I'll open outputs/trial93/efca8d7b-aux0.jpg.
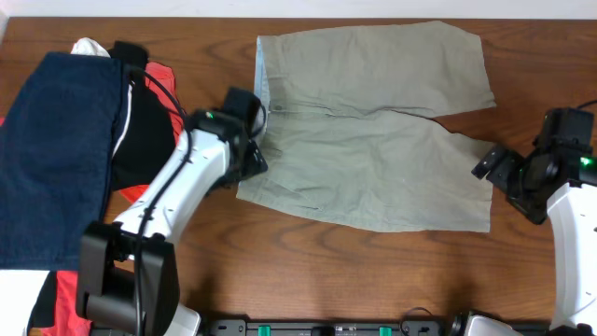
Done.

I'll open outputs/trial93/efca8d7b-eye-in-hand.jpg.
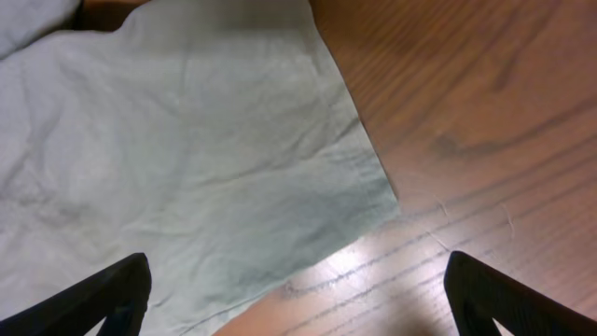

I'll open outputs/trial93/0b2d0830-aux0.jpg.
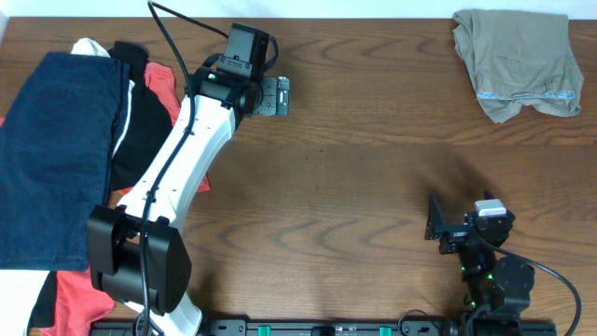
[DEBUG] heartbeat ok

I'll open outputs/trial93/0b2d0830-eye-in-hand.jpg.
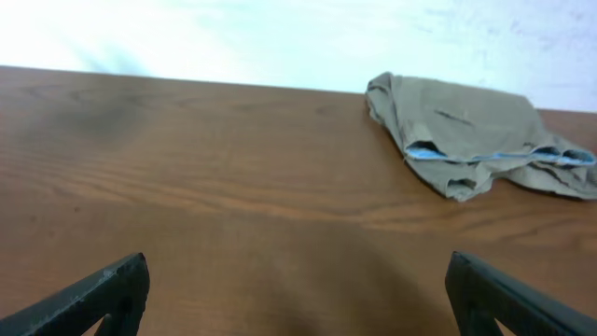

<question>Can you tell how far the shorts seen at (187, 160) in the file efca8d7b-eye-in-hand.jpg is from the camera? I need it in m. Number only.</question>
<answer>0.245</answer>
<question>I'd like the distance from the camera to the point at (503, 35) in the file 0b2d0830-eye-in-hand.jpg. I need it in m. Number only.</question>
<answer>0.503</answer>
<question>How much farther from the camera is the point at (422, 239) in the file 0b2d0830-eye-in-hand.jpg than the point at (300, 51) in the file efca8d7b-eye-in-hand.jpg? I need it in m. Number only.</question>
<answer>0.090</answer>
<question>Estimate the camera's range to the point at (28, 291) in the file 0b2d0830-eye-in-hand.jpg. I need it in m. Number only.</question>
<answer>0.244</answer>
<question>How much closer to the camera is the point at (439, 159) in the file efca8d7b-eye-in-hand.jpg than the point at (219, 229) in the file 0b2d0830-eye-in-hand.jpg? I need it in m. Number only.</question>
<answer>0.088</answer>
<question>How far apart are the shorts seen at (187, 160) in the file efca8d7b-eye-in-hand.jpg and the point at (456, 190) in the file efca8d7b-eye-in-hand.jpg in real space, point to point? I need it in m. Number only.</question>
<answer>0.208</answer>
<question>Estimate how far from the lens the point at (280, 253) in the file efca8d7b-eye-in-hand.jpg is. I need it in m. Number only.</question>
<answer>0.251</answer>
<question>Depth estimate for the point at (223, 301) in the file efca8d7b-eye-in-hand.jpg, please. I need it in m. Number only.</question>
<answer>0.269</answer>
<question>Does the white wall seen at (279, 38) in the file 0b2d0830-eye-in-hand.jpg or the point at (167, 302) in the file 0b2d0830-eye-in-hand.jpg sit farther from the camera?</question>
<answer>white wall seen at (279, 38) in the file 0b2d0830-eye-in-hand.jpg</answer>
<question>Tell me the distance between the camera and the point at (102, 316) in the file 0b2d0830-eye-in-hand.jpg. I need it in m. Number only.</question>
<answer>0.074</answer>
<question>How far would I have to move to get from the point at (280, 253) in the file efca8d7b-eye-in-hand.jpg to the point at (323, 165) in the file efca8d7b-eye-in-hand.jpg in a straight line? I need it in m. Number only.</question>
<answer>0.083</answer>
